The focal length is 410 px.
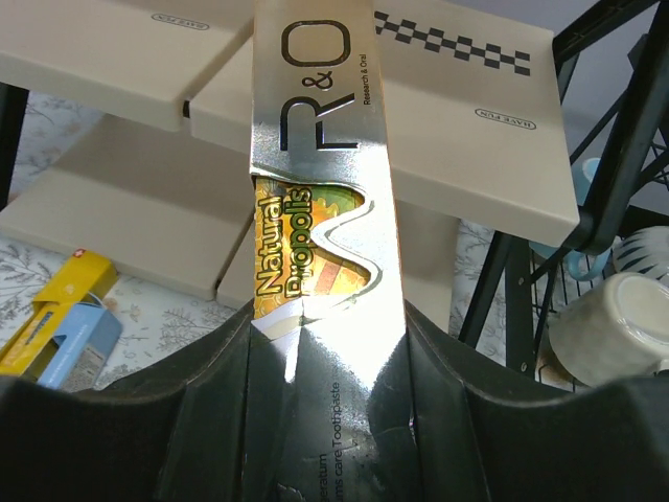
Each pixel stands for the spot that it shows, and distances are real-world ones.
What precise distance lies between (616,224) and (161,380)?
25.1 cm

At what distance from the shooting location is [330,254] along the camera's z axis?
0.12 meters

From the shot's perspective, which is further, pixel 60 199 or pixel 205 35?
pixel 60 199

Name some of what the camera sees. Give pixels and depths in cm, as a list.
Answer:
- gold-white carton [319, 157]: 13.3 cm
- shelf [460, 126]: 26.4 cm

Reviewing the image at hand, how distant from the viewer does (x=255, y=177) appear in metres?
0.13

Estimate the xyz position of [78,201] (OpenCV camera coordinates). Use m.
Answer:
(-0.271, -0.057, 0.430)

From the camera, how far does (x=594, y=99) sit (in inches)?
18.64

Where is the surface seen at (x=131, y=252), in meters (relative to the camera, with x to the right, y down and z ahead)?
(-0.202, -0.003, 0.405)

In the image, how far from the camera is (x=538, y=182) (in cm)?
23.9

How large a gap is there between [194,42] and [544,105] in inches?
9.80

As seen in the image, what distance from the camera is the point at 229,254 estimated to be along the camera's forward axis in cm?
42.2

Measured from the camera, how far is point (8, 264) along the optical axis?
408 millimetres

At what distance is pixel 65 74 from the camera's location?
23.3 cm

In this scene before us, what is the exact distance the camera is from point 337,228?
4.88 inches

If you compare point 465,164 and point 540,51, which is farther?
point 540,51

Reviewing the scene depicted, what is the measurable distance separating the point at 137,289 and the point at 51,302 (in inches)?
2.92

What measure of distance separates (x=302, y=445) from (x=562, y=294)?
1.461ft

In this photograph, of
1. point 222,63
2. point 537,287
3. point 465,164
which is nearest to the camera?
point 465,164
